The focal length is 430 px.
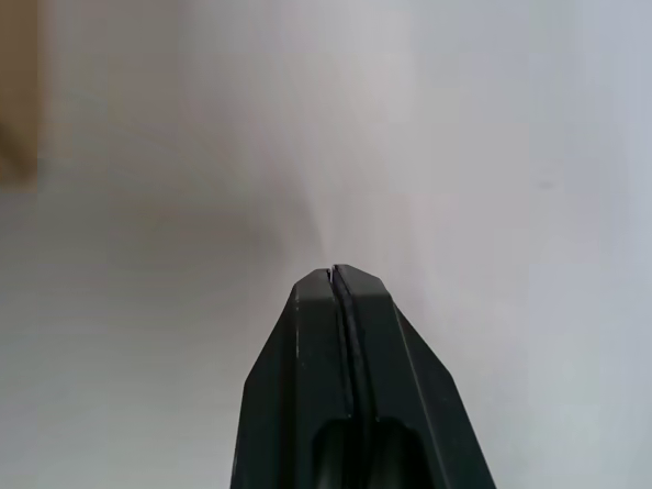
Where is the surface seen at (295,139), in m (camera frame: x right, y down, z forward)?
(-0.009, -0.031, 0.125)

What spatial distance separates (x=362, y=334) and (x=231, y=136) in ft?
0.250

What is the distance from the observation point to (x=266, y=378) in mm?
62

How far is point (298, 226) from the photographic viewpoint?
120mm

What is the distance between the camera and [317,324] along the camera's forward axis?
68 mm

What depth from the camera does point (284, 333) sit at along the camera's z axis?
69 mm

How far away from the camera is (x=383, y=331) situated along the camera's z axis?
67 mm

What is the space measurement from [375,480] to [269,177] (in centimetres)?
8.3

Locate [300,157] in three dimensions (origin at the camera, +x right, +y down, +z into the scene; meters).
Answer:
(-0.007, -0.025, 0.125)

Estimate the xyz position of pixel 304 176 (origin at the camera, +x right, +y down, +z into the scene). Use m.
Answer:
(-0.006, -0.019, 0.124)

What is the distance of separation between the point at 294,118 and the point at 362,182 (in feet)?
0.090

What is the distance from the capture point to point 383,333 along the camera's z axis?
0.067 meters

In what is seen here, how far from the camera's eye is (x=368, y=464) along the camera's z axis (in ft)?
0.199

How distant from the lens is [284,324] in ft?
0.233

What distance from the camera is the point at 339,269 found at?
0.084 meters
